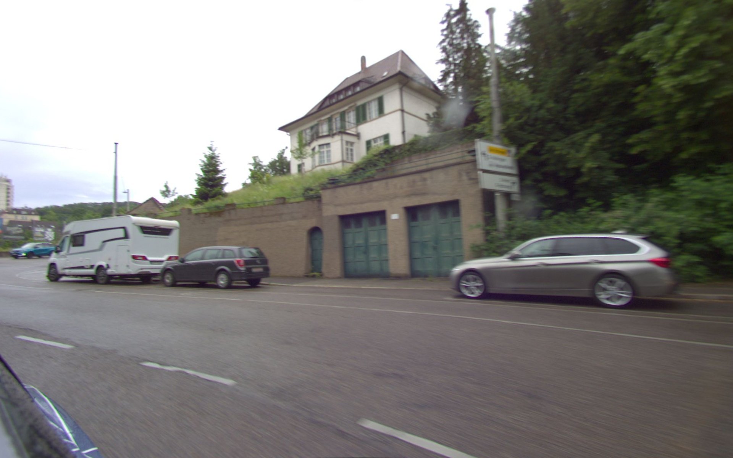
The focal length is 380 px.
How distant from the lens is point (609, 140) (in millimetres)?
13723

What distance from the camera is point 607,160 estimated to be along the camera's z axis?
483 inches

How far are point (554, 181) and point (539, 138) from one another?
1.60 m

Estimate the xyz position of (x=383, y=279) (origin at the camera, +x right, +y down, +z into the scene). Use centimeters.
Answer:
(87, 191, 1430)

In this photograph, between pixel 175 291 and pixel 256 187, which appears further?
pixel 256 187

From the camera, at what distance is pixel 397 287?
1205cm

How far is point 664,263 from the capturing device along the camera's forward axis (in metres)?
6.87

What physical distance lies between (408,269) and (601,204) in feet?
23.7

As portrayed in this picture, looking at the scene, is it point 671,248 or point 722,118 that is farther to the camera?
point 722,118

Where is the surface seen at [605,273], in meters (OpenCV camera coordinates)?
(4.80, 0.87, 7.47)

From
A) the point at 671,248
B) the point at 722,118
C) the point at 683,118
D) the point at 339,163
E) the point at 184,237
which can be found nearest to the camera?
the point at 671,248

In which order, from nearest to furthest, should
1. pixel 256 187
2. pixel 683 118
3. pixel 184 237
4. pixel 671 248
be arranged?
1. pixel 671 248
2. pixel 683 118
3. pixel 184 237
4. pixel 256 187

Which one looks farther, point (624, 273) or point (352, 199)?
point (352, 199)

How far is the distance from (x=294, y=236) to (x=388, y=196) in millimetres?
5192

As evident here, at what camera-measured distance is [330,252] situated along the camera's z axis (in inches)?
664

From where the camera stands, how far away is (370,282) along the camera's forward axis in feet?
44.7

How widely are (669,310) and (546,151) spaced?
9.42 meters

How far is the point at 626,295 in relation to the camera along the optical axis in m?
7.19

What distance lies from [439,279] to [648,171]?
8.45m

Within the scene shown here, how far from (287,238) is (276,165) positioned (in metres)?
25.9

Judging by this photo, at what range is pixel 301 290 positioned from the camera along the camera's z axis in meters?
12.1

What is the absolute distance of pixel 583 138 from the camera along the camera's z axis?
12.7 metres

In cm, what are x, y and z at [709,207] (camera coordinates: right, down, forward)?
(841, -46, 919)
